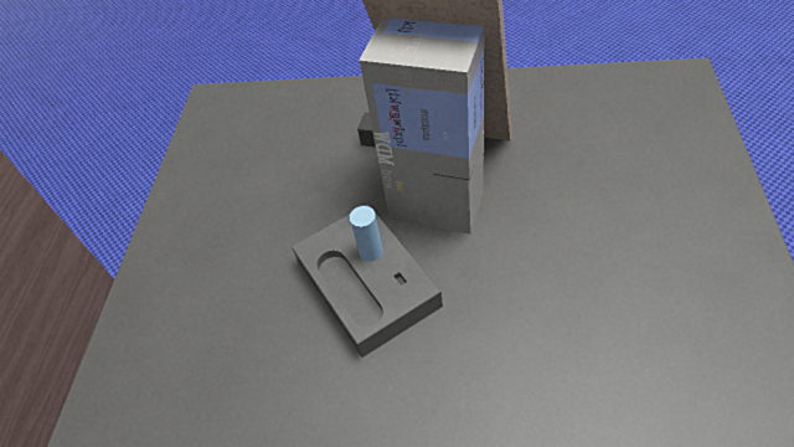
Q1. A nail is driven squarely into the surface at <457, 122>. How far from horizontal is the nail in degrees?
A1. 0

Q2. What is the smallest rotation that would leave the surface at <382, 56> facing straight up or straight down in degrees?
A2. 2

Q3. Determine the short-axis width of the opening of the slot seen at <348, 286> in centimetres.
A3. 2.2

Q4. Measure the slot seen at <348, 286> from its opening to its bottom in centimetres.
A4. 0.9

